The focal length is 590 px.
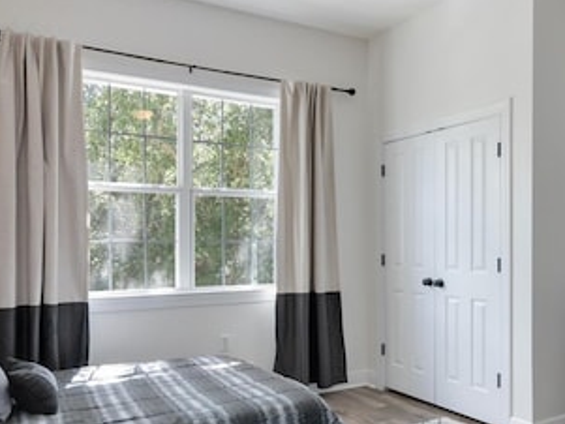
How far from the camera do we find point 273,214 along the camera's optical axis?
461 centimetres

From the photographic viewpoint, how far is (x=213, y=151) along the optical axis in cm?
441

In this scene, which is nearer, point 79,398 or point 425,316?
point 79,398

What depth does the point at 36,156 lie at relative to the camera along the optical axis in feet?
11.8

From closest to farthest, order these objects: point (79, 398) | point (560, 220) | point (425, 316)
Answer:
point (79, 398), point (560, 220), point (425, 316)

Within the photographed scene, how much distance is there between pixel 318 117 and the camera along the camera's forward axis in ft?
15.3

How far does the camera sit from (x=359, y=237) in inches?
193

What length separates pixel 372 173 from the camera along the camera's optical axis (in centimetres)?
495

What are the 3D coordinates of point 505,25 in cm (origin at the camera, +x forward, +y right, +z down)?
(379, 143, -117)

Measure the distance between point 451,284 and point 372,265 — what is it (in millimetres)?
896

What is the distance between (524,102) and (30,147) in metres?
2.99

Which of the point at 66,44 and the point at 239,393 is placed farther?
the point at 66,44

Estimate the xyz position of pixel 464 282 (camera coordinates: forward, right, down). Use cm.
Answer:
(402, 128, 50)

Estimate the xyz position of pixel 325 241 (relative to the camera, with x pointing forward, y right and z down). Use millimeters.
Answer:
(4578, 347, 239)

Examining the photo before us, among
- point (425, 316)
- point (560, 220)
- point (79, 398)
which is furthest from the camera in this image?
point (425, 316)

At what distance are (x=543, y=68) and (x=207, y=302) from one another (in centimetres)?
271

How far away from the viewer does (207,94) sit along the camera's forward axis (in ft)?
14.4

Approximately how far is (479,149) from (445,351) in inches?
57.4

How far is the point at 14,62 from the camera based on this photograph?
145 inches

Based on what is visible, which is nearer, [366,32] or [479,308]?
[479,308]

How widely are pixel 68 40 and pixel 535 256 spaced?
3204 mm

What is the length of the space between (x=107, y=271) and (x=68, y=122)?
3.20 feet

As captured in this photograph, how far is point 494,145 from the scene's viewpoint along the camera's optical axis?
12.5 ft
